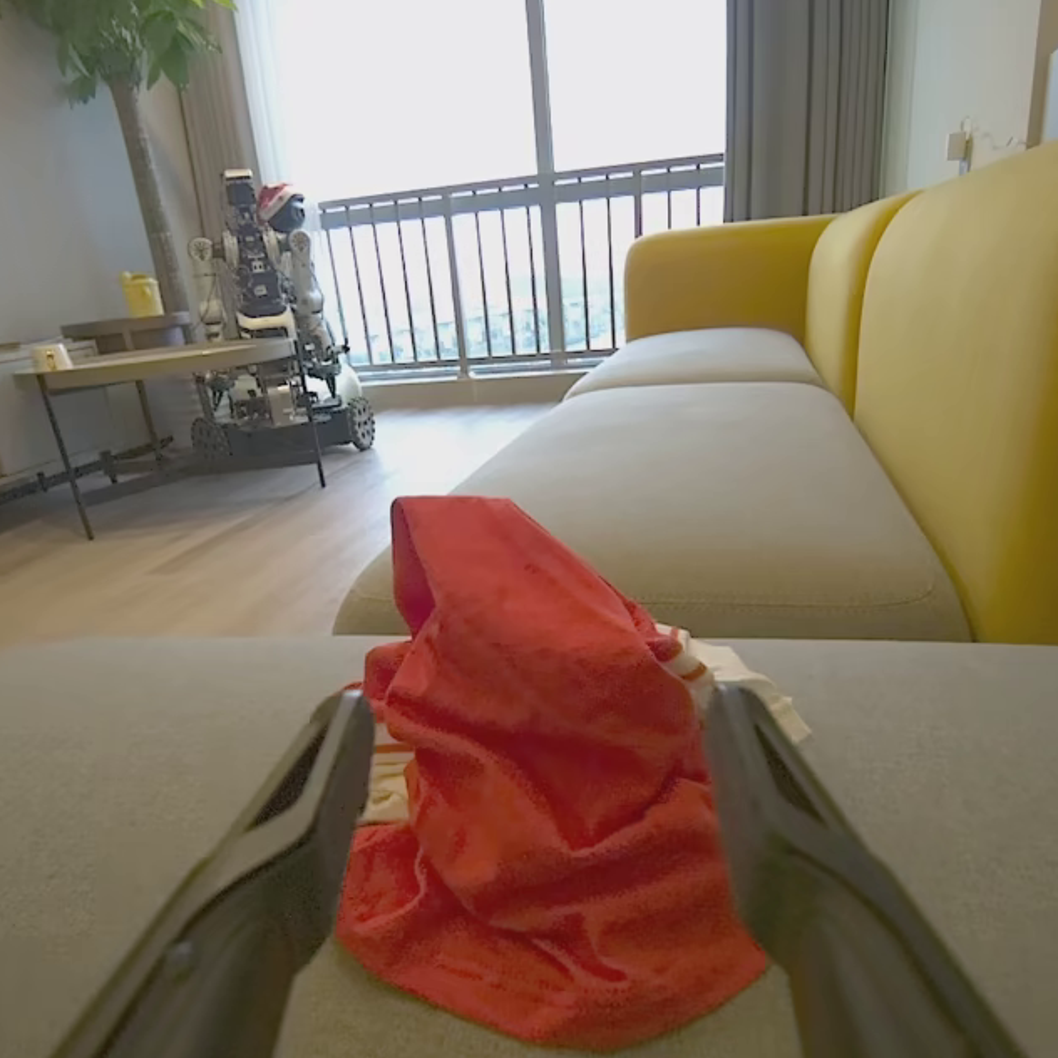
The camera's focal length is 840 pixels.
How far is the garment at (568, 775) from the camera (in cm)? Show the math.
Real size ≈ 15.0 cm
Edge pixels: (541, 1043), (590, 568)
Apparent size = √((590 - 541)² + (1043 - 568)²) = 478 px
Distance from the camera = focal length × real size / apparent size = 840 × 15.0 / 478 = 26.4 cm
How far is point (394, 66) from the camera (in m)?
3.46
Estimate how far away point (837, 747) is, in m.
0.39
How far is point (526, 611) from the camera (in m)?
0.27
